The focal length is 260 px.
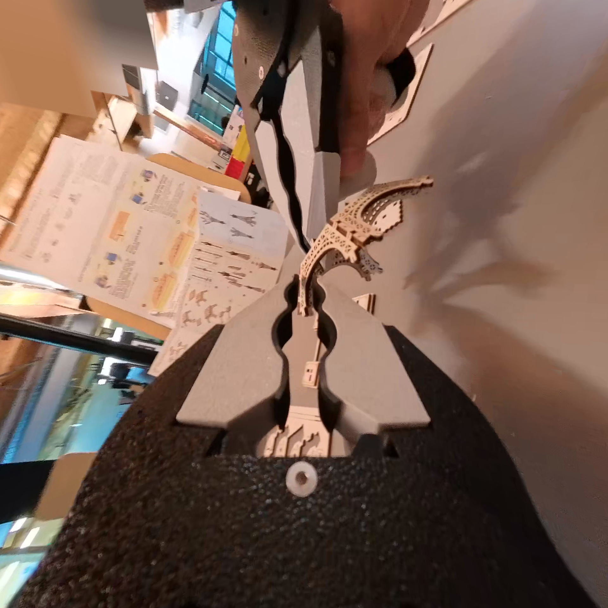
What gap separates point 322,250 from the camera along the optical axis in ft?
0.432

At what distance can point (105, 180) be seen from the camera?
19.98 inches

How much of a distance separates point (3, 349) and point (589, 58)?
285.47 inches

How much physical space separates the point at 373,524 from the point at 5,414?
24.685 ft

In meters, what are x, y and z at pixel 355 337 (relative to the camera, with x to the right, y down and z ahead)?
(0.018, 0.012, 0.091)

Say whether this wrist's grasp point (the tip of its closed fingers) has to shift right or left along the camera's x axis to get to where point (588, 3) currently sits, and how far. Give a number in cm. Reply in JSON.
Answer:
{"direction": "right", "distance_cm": 16.1}

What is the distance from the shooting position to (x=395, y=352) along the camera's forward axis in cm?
8.5

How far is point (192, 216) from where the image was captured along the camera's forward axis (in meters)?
0.494

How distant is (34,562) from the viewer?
4.367m

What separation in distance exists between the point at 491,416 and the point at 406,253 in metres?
0.124

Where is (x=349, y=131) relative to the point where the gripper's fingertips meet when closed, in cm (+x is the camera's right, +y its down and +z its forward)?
(2.4, -7.8, -1.6)

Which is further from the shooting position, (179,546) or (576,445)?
(576,445)

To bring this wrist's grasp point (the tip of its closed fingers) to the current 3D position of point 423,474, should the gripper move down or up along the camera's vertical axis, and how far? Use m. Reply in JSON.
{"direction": "down", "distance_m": 0.048}

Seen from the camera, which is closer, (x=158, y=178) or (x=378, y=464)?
(x=378, y=464)

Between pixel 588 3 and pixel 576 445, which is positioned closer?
pixel 576 445

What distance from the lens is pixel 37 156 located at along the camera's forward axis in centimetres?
411.4

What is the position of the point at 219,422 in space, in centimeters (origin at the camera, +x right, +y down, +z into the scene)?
(-2.1, 3.0, 6.4)

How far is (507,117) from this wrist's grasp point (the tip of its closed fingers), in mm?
169

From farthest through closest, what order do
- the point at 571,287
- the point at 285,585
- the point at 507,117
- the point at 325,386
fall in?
the point at 507,117
the point at 571,287
the point at 325,386
the point at 285,585

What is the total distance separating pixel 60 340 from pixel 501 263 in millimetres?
949

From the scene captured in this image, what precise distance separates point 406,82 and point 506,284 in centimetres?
16.1

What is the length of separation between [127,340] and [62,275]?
1.401 m

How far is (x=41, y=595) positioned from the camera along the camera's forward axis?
40 mm

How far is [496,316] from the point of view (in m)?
0.130

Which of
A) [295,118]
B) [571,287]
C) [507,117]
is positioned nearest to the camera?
[571,287]

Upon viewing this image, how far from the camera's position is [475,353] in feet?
0.436

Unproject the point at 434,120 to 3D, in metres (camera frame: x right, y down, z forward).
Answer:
(0.117, -0.164, 0.227)
